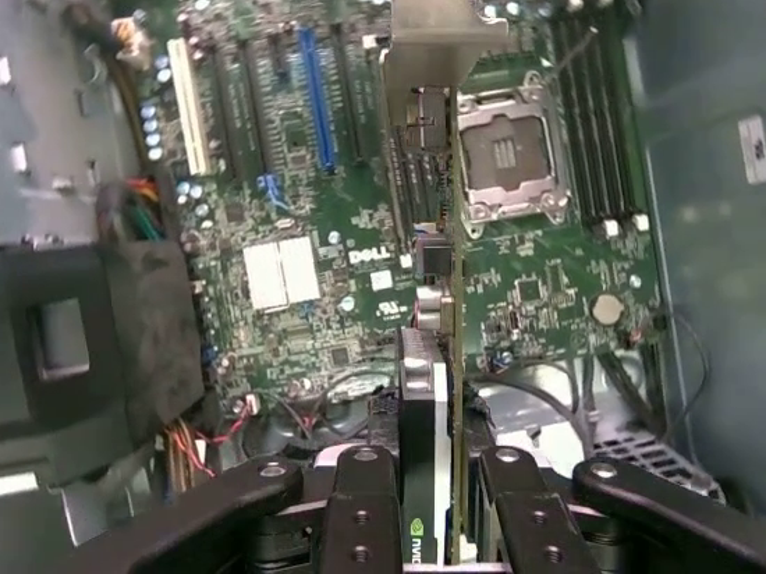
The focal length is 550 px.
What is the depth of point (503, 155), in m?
0.362
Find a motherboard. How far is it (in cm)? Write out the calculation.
Pixel: (302, 269)
Edges: (171, 177), (630, 108)
Span in the image = sqrt((630 - 171)**2 + (177 - 108)**2) = 464 px
Physical span ~ 30.7 cm
Depth = focal length * physical span / span in the image = 550 * 30.7 / 464 = 36.4 cm
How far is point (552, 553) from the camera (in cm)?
7.4
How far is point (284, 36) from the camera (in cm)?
35.9
